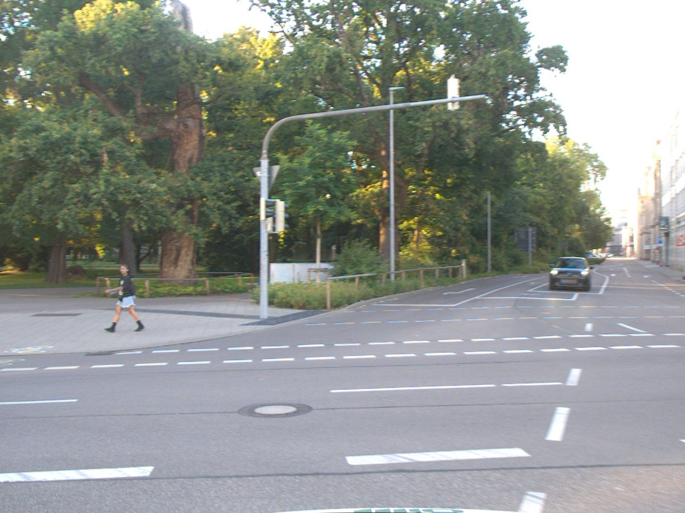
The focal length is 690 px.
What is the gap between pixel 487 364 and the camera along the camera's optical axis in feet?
35.1

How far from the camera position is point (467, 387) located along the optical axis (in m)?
8.74

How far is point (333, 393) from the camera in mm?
8528

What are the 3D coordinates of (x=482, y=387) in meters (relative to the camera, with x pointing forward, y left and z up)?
(8.65, -1.77, -1.58)

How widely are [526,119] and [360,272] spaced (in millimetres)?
14597

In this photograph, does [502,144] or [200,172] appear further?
[502,144]

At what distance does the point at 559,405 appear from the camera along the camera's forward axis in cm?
746

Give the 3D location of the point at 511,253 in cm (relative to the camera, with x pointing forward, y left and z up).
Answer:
(5836, -1442, 21)

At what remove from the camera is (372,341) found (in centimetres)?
1410

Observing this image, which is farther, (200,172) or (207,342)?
(200,172)

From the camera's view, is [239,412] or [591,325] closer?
[239,412]

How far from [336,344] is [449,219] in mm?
25149

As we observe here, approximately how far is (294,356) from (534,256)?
57.4 meters

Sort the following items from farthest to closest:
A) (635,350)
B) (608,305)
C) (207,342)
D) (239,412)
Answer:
(608,305) > (207,342) > (635,350) > (239,412)

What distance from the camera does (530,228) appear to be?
60.5m

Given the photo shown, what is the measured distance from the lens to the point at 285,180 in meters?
24.8

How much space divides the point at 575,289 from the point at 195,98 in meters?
18.9

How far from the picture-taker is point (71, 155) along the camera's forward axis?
28614 mm

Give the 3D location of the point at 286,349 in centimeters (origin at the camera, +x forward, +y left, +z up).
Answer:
(1330, 107, -171)

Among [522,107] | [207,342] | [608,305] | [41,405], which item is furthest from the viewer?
[522,107]

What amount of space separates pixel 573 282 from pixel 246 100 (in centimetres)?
1587

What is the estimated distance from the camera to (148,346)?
1456 cm

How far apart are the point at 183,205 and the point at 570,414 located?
90.5 ft
